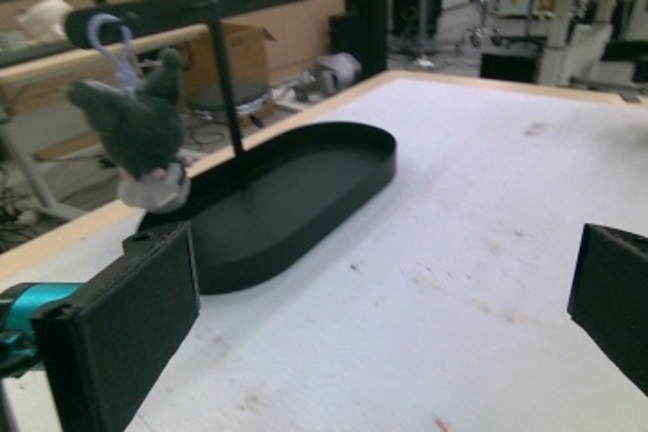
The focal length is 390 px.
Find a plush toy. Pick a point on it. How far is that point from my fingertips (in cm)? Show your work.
Where the fingertips would meet: at (379, 237), depth ≈ 11.2 cm
Plush toy: at (132, 114), depth ≈ 28.8 cm
Forward = object depth - fingertip depth = 28.8 - 11.2 = 17.6 cm
Right of the fingertips ≈ -16.7 cm
Down from the fingertips ≈ -8.1 cm
Straight-line distance = √(forward² + right² + down²) = √(17.6² + (-16.7)² + (-8.1)²) = 25.6 cm
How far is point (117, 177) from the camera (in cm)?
193.5
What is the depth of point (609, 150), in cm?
45.2
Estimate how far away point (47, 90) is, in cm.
207.1
